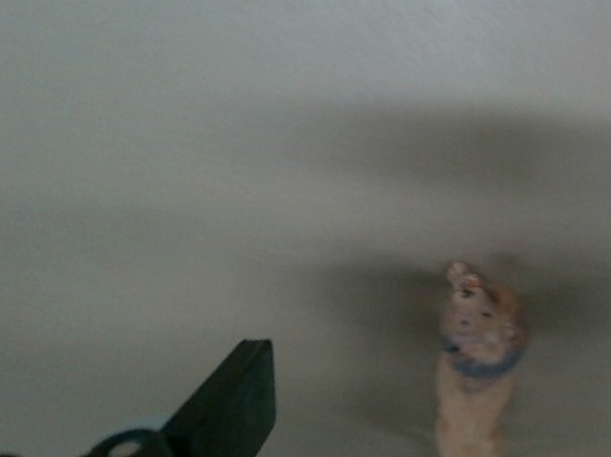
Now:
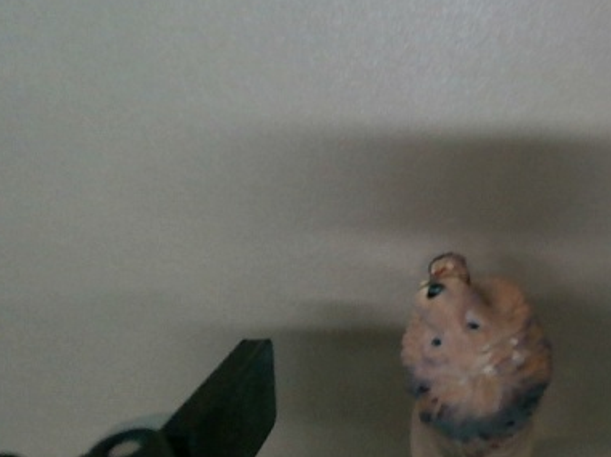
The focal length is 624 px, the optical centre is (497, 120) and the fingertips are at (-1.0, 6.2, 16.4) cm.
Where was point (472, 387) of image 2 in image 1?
[485, 349]
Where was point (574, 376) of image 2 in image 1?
[541, 348]
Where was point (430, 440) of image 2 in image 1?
[454, 379]
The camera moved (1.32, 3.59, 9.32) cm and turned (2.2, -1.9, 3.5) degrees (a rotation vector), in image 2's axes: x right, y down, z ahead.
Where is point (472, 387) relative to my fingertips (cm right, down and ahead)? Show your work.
Match in image 1: (485, 349)
Lens distortion: small
Corrected for the turn = (485, 349) rotated by (-2.2, 1.9, -3.5) degrees = (521, 376)
Disparity in x = 521 - 472 = 49 px
Pixels from centre = 521 - 497 = 24 px
Depth = (focal length × move right - pixels from centre × move ahead) / disparity = (624 × 1.32 - 24 × 9.32) / 49 = (823.68 - 223.68) / 49 = 600 / 49 = 12.2 cm
Right of the camera = (x - centre x) × depth / focal length = (472 - 497) × 12.2 / 624 = -0.5 cm
Down from the camera = (y - centre y) × depth / focal length = (387 - 120) × 12.2 / 624 = 5.2 cm
Offset = (right, down, depth) - fingertips = (-0.5, 5.2, 12.2) - (-1.0, 6.2, 16.4) = (0.5, -1.0, -4.2) cm
Would closing now pinch that exact spot? maybe
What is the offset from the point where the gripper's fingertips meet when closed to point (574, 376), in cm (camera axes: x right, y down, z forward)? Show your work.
Match in image 1: (541, 348)
Lens distortion: small
Corrected for the turn = (541, 348) rotated by (-2.2, 1.9, -3.5) degrees = (578, 373)
Disparity in x = 578 - 574 = 4 px, too small to triangulate
Estimated depth ≈ 20.0 cm
Right of the camera = (x - centre x) × depth / focal length = (574 - 497) × 20.0 / 624 = 2.5 cm
Down from the camera = (y - centre y) × depth / focal length = (376 - 120) × 20.0 / 624 = 8.2 cm
Offset = (right, down, depth) - fingertips = (2.5, 8.2, 20.0) - (-1.0, 6.2, 16.4) = (3.5, 2.0, 3.6) cm
Would closing now pinch that exact spot? no
